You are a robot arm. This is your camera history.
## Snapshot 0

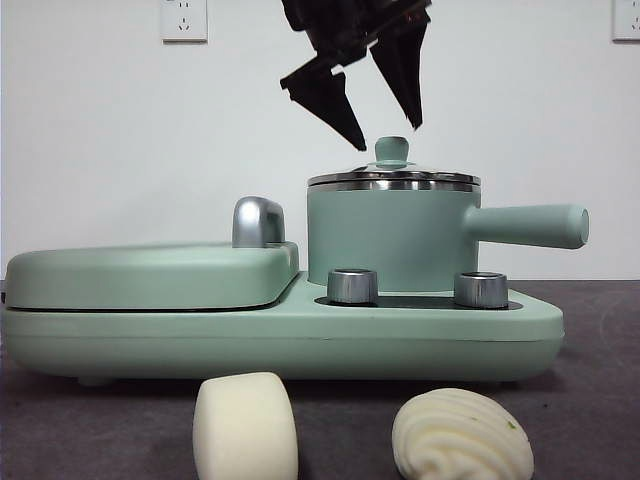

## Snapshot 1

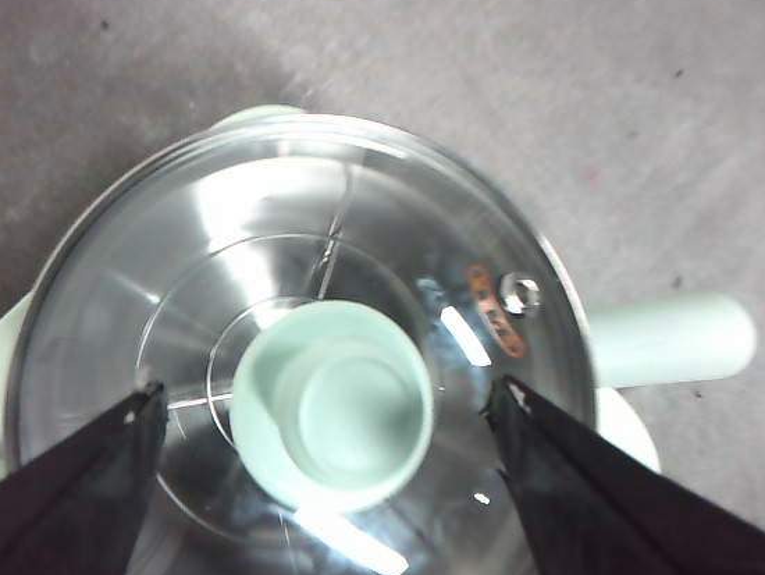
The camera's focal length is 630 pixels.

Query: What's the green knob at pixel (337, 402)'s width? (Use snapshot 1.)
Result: Roughly 5 centimeters.
